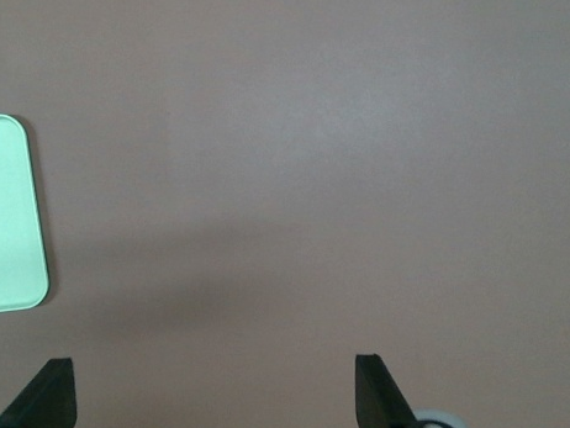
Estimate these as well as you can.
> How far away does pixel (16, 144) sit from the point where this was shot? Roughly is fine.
61 centimeters
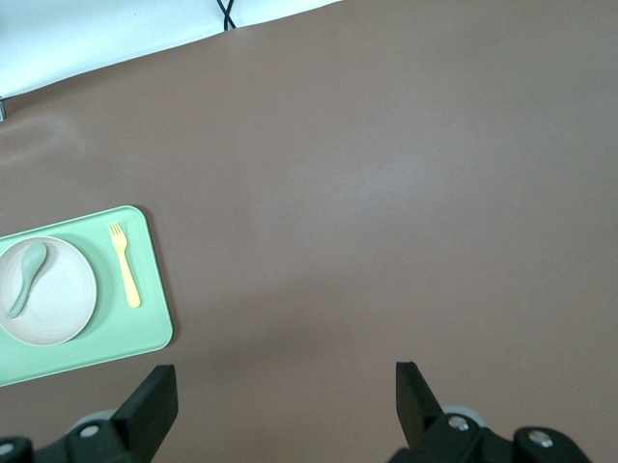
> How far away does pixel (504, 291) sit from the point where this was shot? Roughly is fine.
64 centimeters
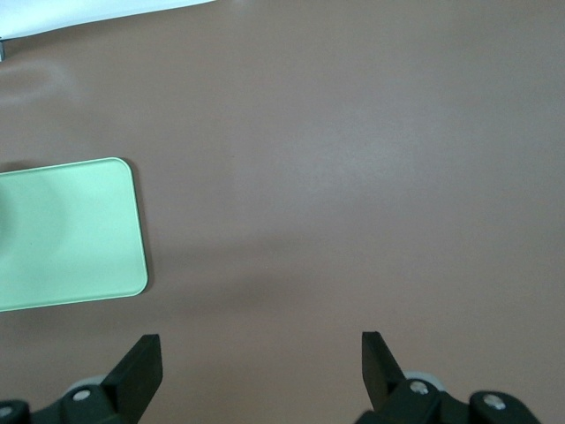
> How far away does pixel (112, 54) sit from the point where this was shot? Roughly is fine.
63 centimeters
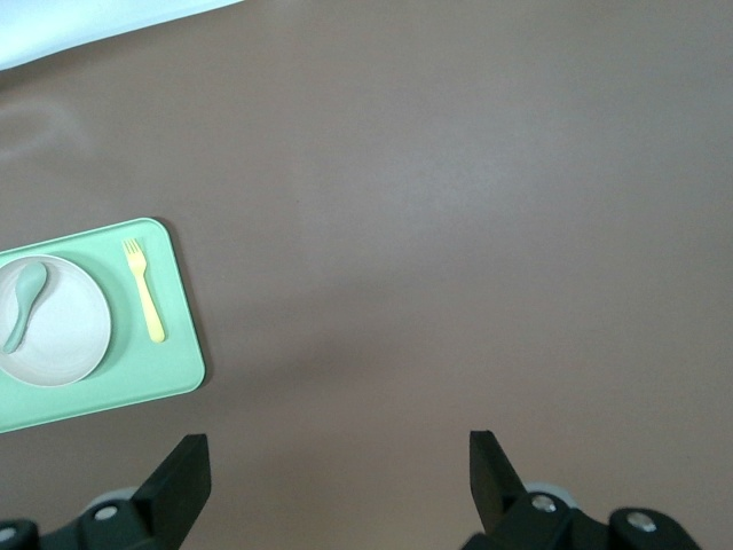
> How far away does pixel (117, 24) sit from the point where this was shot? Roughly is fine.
61 centimeters
